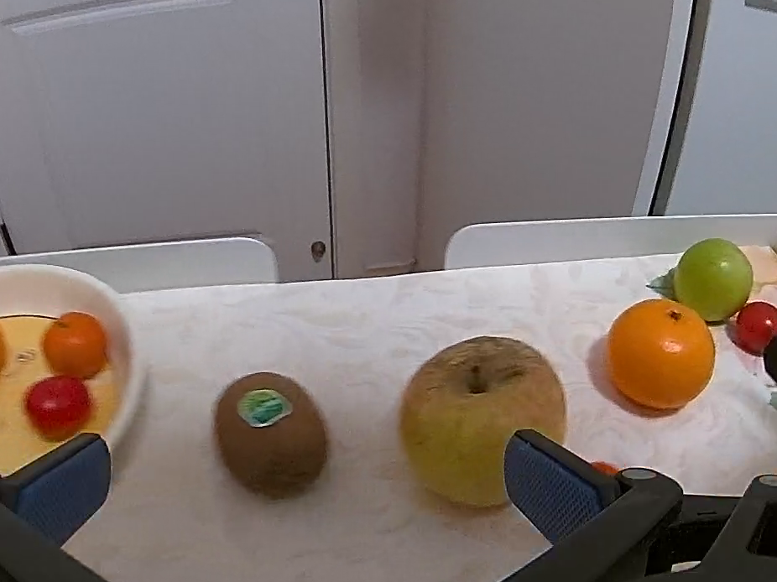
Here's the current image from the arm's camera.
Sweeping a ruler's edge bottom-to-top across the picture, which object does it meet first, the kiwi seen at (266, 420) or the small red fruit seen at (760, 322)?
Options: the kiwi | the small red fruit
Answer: the kiwi
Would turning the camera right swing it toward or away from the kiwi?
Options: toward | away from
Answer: away from
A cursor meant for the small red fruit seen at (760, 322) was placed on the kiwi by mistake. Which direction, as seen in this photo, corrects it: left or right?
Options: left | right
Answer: right
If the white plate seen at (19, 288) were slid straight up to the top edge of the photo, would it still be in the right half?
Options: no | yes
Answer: no
